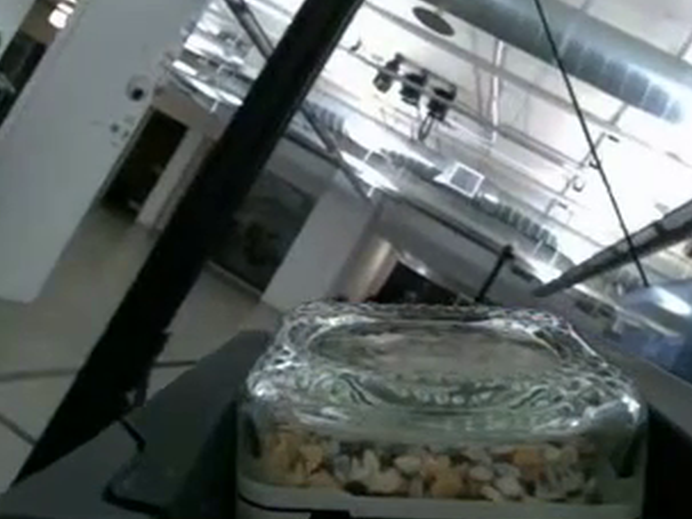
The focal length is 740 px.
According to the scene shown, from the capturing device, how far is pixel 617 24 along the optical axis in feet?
11.934

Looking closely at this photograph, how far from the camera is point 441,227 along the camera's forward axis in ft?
17.722

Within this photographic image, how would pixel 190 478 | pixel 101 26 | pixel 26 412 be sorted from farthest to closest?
pixel 101 26 > pixel 26 412 > pixel 190 478

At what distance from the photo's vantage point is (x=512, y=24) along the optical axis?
3.357 meters

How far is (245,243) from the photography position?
560.7cm

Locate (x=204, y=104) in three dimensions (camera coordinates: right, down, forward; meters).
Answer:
(-1.038, -1.140, 5.422)

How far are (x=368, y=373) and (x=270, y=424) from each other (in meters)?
0.014

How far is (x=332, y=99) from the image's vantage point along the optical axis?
18.103ft

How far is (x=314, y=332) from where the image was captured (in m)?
0.096

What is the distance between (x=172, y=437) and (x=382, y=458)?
0.068 ft

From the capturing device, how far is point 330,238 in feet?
18.223

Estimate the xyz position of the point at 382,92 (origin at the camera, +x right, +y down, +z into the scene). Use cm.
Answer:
(26.8, -122.0, 540.1)

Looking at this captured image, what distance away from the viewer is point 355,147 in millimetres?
5528

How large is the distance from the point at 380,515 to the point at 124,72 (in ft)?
14.617

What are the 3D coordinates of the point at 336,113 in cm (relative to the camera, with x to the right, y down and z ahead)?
(-6.7, -109.3, 552.6)

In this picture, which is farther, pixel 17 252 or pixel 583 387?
pixel 17 252

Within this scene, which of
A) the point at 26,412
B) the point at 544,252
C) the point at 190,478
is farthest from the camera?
the point at 544,252

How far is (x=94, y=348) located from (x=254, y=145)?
0.214 meters

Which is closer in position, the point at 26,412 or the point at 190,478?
the point at 190,478

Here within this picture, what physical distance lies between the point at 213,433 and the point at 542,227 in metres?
5.311

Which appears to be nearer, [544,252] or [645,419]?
[645,419]

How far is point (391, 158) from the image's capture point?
5473mm

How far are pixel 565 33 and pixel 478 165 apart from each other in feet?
6.616
